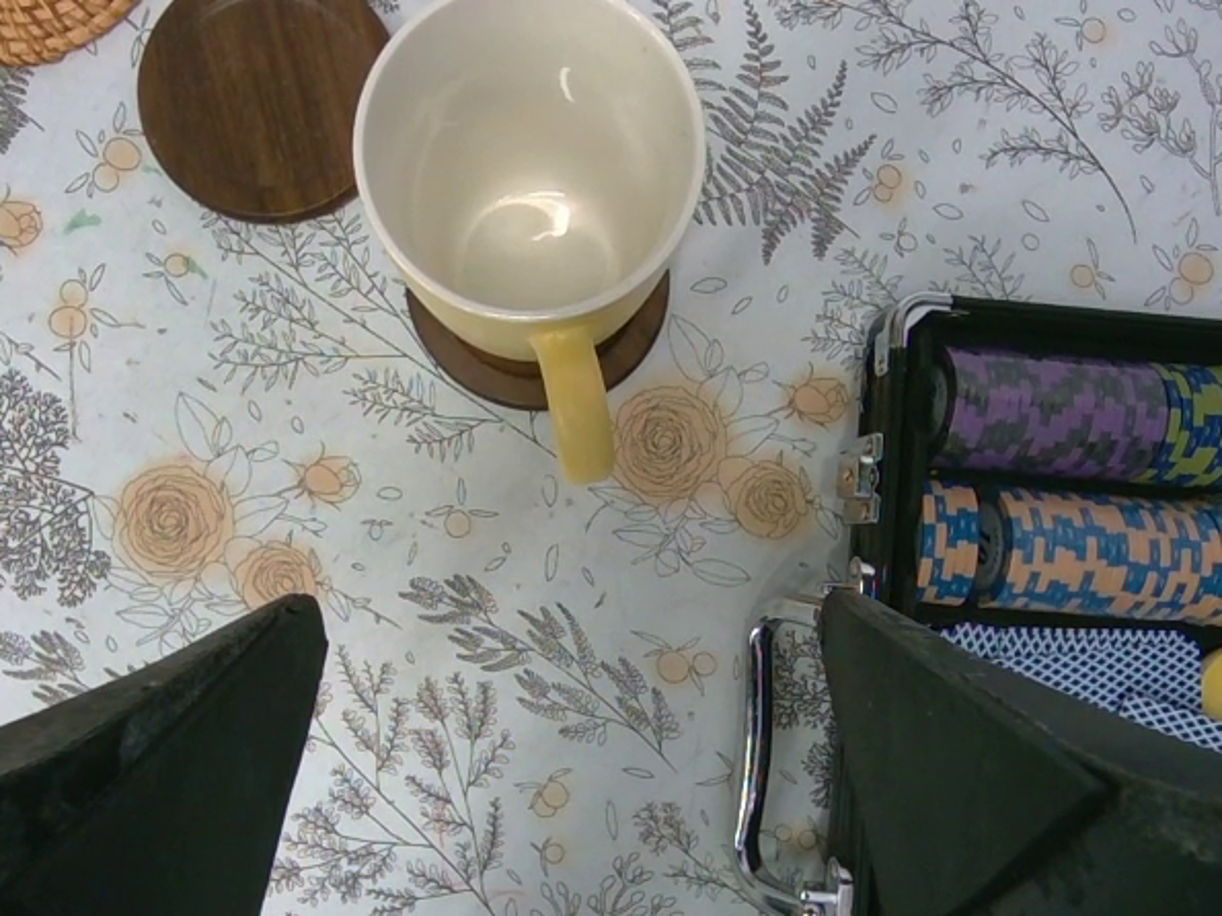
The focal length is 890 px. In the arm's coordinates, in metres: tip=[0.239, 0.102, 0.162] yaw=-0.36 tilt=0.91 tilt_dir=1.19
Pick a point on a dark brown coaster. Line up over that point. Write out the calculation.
Dark brown coaster: at (510, 389)
Going straight down, the gripper lands at: (563, 572)
Error right in the image ~ -0.017 m
Error up in the image ~ 0.062 m
Image right, in the arm's axes = (cos(yaw), sin(yaw)) = (cos(-0.36), sin(-0.36)) = (0.936, -0.352)
Image up, in the arm's axes = (-sin(yaw), cos(yaw)) = (0.352, 0.936)
Move = error right * image right + error up * image up = -0.017 * (0.936, -0.352) + 0.062 * (0.352, 0.936) = (0.006, 0.064) m
Target = tip + move = (0.239, 0.102) + (0.006, 0.064) = (0.245, 0.166) m
Distance to move = sqrt(0.006**2 + 0.064**2) = 0.064 m
Lined up already (within 0.02 m)? 0.064 >= 0.02, so no
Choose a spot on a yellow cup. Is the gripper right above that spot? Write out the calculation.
Yellow cup: at (526, 113)
Going straight down, the gripper lands at: (563, 572)
Error right in the image ~ -0.010 m
Error up in the image ~ 0.131 m
Image right, in the arm's axes = (cos(yaw), sin(yaw)) = (cos(-0.36), sin(-0.36)) = (0.936, -0.352)
Image up, in the arm's axes = (-sin(yaw), cos(yaw)) = (0.352, 0.936)
Move = error right * image right + error up * image up = -0.010 * (0.936, -0.352) + 0.131 * (0.352, 0.936) = (0.037, 0.126) m
Target = tip + move = (0.239, 0.102) + (0.037, 0.126) = (0.276, 0.228) m
Distance to move = sqrt(0.037**2 + 0.126**2) = 0.131 m
Lined up (within 0.02 m)? 0.131 >= 0.02, so no
